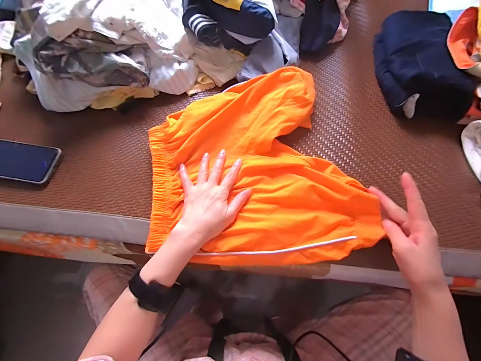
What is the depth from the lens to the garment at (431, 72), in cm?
48.6
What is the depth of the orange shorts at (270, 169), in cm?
40.0
